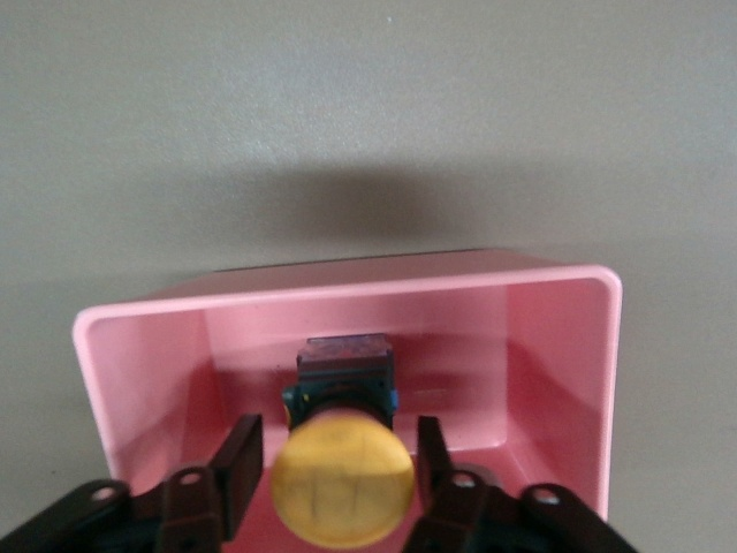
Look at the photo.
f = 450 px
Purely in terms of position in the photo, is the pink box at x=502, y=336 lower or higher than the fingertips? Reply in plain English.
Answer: In the photo, the pink box at x=502, y=336 appears higher than the fingertips.
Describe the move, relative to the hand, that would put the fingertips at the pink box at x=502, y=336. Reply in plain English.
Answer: Estimate: 6.9 cm to the right, 3.0 cm up and 3.6 cm forward.
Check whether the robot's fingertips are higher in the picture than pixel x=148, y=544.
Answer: Yes.
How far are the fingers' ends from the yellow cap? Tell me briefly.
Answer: 4.8 cm away.
